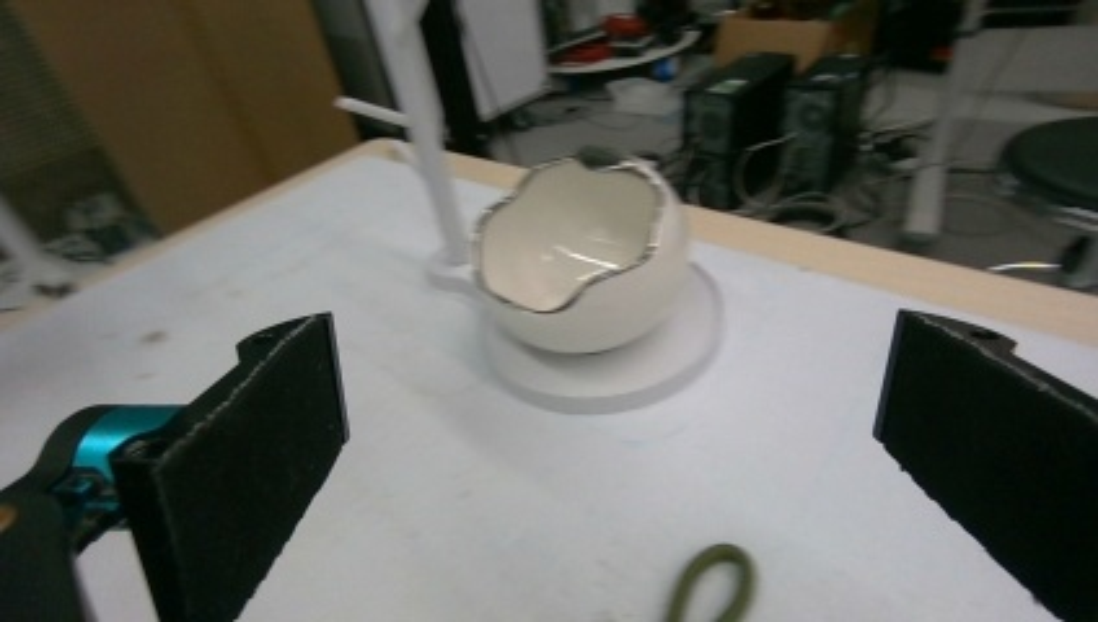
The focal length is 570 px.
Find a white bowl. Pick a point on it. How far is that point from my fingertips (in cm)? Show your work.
Where the fingertips would meet: at (592, 343), depth ≈ 11.2 cm
White bowl: at (581, 242), depth ≈ 38.2 cm
Forward = object depth - fingertip depth = 38.2 - 11.2 = 27.0 cm
Right of the fingertips ≈ 1.3 cm
Down from the fingertips ≈ -5.2 cm
Distance = √(forward² + right² + down²) = √(27.0² + 1.3² + (-5.2)²) = 27.5 cm
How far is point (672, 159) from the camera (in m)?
1.830
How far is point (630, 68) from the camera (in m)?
2.898
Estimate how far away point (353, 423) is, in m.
0.364
